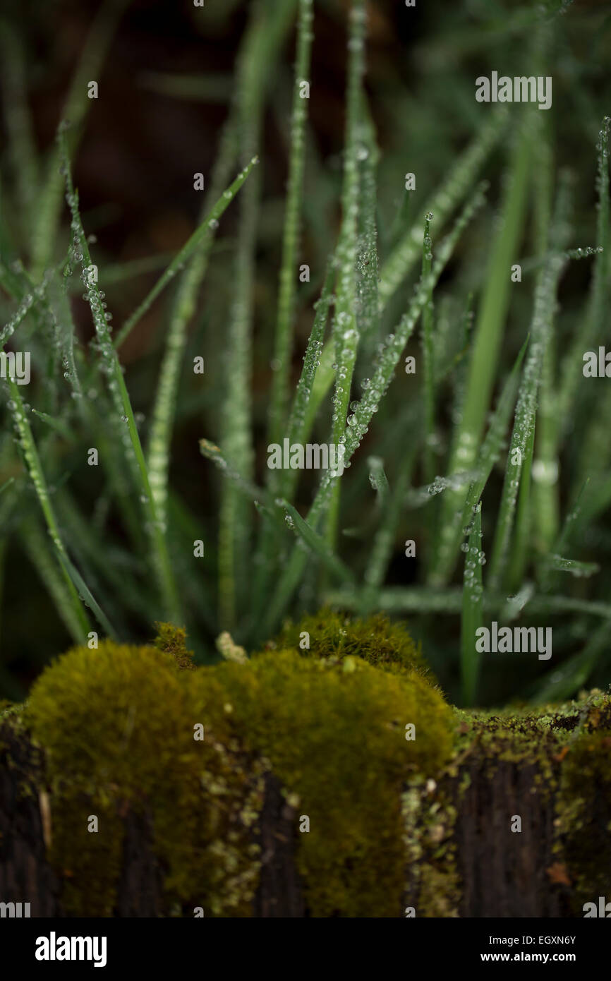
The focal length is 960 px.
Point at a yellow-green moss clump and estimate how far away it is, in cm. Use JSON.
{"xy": [221, 774], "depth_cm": 18.3}
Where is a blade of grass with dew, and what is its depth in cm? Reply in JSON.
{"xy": [122, 406], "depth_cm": 20.6}
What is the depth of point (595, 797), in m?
0.19
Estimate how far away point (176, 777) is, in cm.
18.2
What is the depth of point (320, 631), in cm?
19.7
